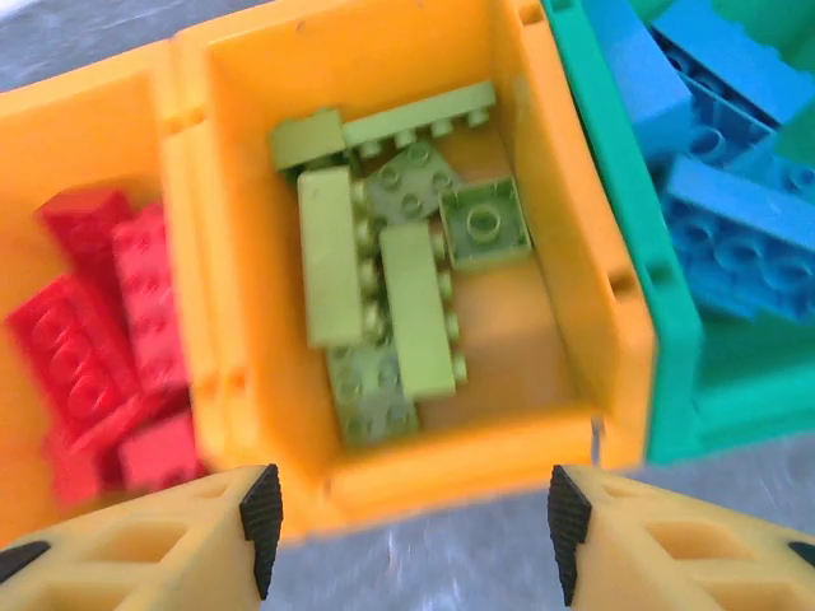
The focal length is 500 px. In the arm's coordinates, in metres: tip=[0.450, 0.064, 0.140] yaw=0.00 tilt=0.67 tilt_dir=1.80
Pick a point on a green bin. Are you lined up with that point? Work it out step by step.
Green bin: at (624, 204)
Going straight down, the gripper lands at: (454, 449)
Offset right in the image ≈ 0.052 m
Offset up in the image ≈ 0.069 m
Image right, in the arm's axes = (cos(yaw), sin(yaw)) = (cos(0.00), sin(0.00)) = (1.000, 0.000)
Image up, in the arm's axes = (-sin(yaw), cos(yaw)) = (0.000, 1.000)
Move = offset right × image right + offset up × image up = 0.052 × (1.000, 0.000) + 0.069 × (0.000, 1.000) = (0.052, 0.069) m
Target = tip + move = (0.450, 0.064) + (0.052, 0.069) = (0.502, 0.133) m
Length of the move = √(0.052² + 0.069²) = 0.086 m
Lined up (within 0.02 m)? 0.086 ≥ 0.02, so no
